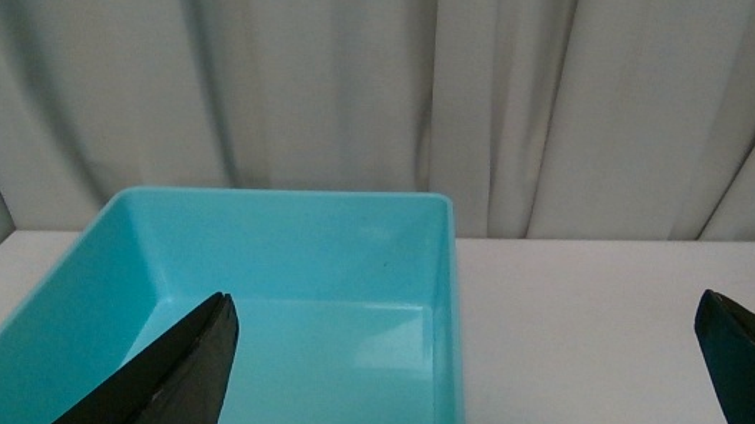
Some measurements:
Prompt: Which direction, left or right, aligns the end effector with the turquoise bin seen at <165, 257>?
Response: Left.

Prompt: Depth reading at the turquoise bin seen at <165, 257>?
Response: 44.4 cm.

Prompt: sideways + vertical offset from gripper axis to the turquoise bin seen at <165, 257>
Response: Left: 19.6 cm, then down: 20.7 cm.

